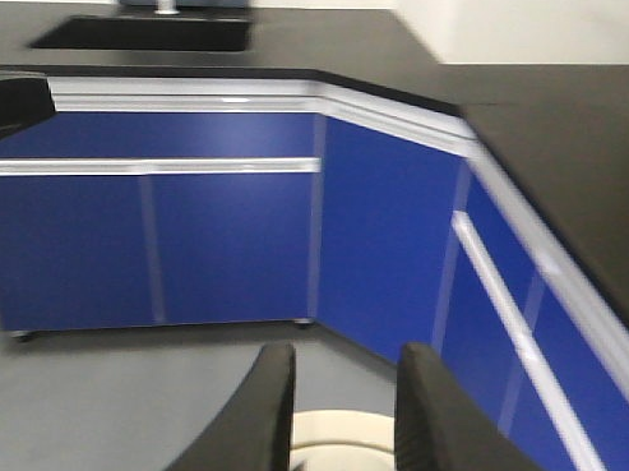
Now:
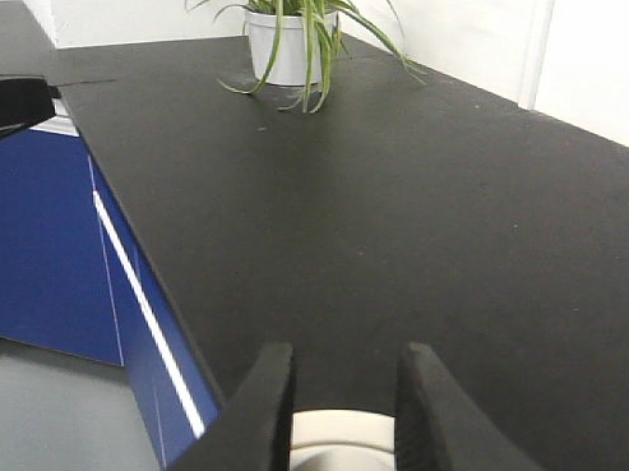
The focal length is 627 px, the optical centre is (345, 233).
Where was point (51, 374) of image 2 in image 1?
[363, 368]
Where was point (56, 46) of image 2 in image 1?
[445, 61]
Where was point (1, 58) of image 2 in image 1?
[393, 69]
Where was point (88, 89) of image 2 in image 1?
[489, 112]
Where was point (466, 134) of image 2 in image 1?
out of view
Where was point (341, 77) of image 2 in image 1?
out of view
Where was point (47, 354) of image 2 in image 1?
[359, 346]
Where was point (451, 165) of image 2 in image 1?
out of view
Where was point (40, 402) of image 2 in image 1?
[353, 394]
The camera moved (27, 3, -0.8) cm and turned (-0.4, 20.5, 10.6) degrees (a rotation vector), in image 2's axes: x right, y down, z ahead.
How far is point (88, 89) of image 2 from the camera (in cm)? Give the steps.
Same point in image 1: (489, 112)
Lens distortion: small
Corrected for the turn = (489, 112) rotated by (0.4, -20.5, -10.6) degrees = (238, 105)
Parallax in x = 238 - 88 = 150 px
Pixels from centre = 238 - 345 = -107 px
Depth = (focal length * move right - pixels from centre * move ahead) / parallax = (627 * 27 - (-107) * (-0.8)) / 150 = (16929 - 85.6) / 150 = 16843.4 / 150 = 112.3 cm
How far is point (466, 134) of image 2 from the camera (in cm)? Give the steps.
Same point in image 1: out of view, so can't triangulate
Estimated depth: about 99.0 cm
